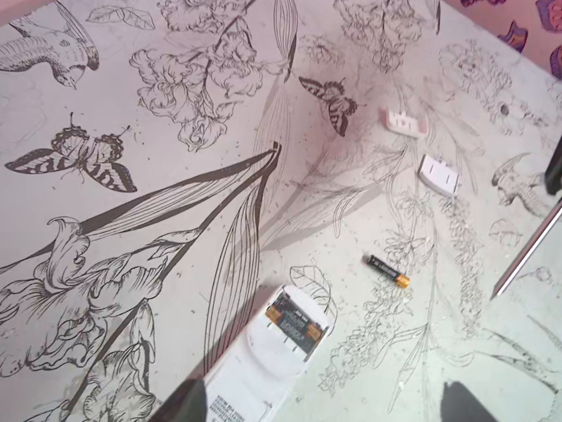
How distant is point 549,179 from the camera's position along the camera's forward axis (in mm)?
165

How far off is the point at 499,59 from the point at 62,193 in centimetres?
64.4

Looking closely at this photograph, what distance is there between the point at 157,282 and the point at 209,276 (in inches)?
1.57

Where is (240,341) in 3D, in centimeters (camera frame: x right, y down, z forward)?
(-2.9, 9.1, 26.9)

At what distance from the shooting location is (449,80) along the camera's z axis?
492 millimetres

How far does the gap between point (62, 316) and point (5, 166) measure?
130 mm

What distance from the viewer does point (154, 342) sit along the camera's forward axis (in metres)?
0.27

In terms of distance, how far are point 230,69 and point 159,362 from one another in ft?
0.96

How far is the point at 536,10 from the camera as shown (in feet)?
1.85

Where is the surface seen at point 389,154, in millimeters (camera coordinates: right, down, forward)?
(130, -63, 402)

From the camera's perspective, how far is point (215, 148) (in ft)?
1.17

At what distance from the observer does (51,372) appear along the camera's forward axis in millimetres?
255

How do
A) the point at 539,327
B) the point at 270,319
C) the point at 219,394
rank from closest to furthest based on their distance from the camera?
the point at 219,394 → the point at 270,319 → the point at 539,327

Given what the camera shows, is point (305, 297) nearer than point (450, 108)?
Yes

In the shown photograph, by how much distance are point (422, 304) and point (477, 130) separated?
26.8cm

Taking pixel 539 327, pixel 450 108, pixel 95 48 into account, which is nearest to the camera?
pixel 539 327

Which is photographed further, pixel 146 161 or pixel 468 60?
pixel 468 60

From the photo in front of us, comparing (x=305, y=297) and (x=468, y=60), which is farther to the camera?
(x=468, y=60)

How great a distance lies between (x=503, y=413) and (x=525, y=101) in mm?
443

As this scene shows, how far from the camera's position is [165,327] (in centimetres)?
28.0

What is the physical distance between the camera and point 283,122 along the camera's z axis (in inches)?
15.37

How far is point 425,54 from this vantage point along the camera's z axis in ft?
1.67

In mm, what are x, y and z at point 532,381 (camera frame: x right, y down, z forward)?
(244, 154, 313)
